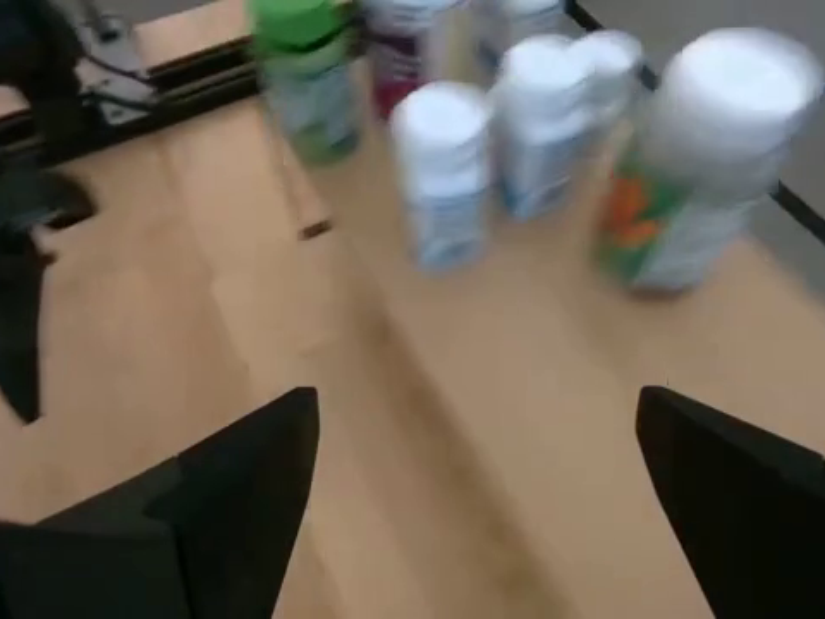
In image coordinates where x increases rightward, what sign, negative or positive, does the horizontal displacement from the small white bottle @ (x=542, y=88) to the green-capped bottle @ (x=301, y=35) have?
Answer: negative
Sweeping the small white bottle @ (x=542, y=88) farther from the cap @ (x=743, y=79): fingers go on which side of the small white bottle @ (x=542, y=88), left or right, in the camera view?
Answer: right
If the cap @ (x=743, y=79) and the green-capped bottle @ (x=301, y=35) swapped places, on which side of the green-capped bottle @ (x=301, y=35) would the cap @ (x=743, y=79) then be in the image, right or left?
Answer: left
